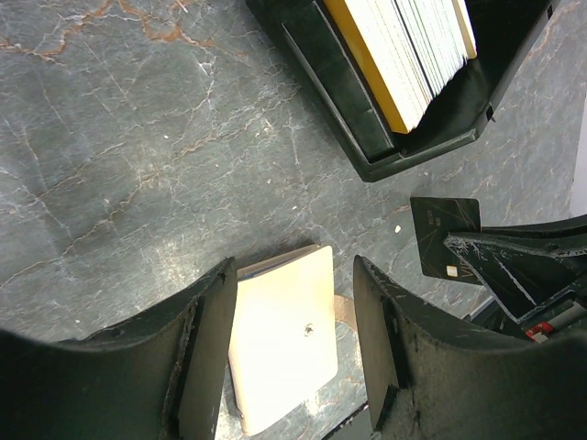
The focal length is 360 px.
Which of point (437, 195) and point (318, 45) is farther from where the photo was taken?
point (437, 195)

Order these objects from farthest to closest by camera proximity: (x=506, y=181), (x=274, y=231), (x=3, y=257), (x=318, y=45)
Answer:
(x=506, y=181) > (x=274, y=231) > (x=318, y=45) > (x=3, y=257)

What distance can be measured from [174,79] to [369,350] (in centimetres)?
14.3

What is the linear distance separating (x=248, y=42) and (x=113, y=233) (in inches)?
4.56

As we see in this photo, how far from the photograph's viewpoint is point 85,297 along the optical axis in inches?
6.29

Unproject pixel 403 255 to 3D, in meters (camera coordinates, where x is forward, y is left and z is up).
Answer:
(0.311, -0.090, -0.030)

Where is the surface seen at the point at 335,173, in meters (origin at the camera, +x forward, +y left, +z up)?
(0.241, -0.024, 0.032)

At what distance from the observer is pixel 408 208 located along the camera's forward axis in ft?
0.994

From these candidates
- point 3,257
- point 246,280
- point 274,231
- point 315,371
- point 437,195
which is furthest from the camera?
point 437,195

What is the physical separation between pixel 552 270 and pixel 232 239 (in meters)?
0.214

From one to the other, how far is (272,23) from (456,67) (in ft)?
0.374

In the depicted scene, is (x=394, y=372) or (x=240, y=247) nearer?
(x=394, y=372)

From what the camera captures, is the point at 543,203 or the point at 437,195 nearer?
the point at 437,195

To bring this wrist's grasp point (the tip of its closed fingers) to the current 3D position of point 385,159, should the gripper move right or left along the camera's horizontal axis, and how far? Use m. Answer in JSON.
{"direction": "right", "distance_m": 0.052}

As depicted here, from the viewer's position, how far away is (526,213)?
0.480m

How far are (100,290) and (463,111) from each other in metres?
0.209

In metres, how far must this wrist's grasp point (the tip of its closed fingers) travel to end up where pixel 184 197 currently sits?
0.070

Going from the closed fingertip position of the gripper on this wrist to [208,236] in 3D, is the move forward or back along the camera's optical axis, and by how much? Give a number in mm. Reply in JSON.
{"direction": "forward", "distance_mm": 43}

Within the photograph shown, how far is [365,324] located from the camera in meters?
0.122

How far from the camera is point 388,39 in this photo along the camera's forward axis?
169mm

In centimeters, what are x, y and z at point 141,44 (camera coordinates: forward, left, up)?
(15.4, 6.8, 7.6)

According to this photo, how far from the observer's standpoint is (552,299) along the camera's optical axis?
237mm

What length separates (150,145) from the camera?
16.4 centimetres

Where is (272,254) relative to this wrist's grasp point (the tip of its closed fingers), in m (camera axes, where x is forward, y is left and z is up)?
(0.072, 0.014, -0.001)

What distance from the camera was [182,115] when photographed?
0.561 feet

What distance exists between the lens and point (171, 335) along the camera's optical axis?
0.075m

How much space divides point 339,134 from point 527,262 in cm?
16.8
